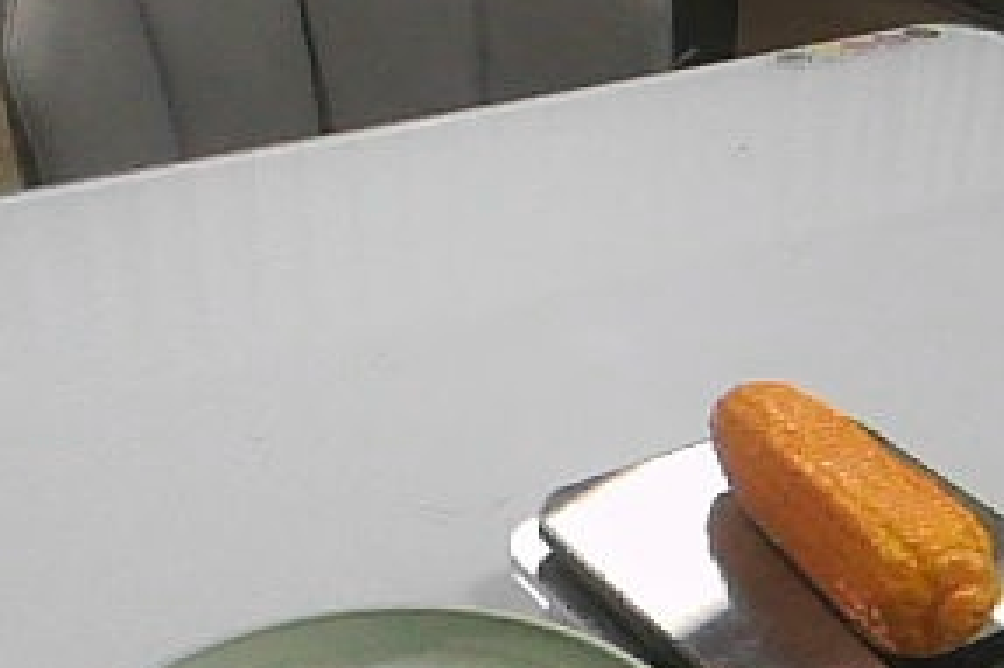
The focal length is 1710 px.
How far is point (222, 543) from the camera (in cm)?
61.4
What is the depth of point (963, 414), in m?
0.71
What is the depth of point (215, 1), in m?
1.20
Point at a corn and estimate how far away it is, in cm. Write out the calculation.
Location: (865, 522)
Edge pixels: (798, 565), (904, 459)
Size in the image = sqrt((904 - 798)^2 + (565 - 459)^2) = 150 px
Actual size: about 4.6 cm
Distance from the camera = focal length * actual size / size in the image = 1710 * 4.6 / 150 = 52.4 cm
